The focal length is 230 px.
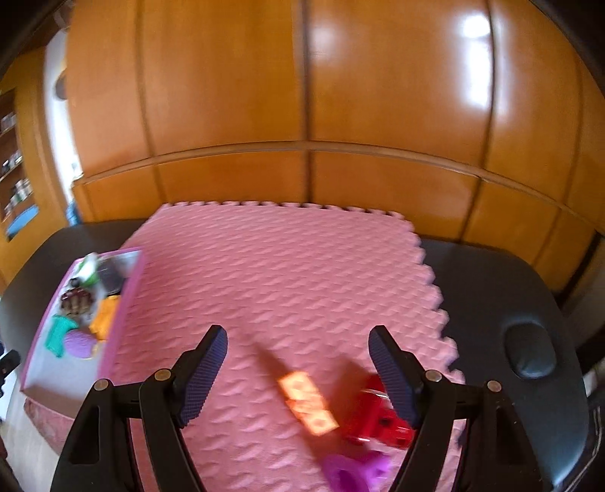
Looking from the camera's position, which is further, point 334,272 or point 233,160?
point 233,160

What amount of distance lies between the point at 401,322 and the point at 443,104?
40.6cm

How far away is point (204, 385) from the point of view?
81 mm

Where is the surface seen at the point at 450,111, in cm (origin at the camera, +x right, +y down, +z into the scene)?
(29.4, -29.5, 30.3)

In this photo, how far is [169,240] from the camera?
1.300ft

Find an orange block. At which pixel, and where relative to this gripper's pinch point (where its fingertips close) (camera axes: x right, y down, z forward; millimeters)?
[307, 403], offset (8, 93, 61)

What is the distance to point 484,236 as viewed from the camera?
0.45 metres

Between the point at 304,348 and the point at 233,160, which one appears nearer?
the point at 304,348

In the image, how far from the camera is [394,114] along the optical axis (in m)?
0.34

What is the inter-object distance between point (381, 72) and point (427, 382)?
455 millimetres

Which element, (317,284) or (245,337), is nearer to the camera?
(245,337)

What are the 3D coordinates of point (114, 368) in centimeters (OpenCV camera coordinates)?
(-22.6, 12.7, 19.8)

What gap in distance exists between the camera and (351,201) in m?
0.47

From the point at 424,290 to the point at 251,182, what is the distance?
1.300 feet

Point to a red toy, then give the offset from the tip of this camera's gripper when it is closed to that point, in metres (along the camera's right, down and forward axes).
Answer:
[378, 420], offset (0.069, 0.099, 0.031)

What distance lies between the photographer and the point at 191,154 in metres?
0.44

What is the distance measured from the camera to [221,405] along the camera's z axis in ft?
0.62

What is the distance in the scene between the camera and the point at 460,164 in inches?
14.57

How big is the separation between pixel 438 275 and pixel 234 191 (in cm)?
45.0
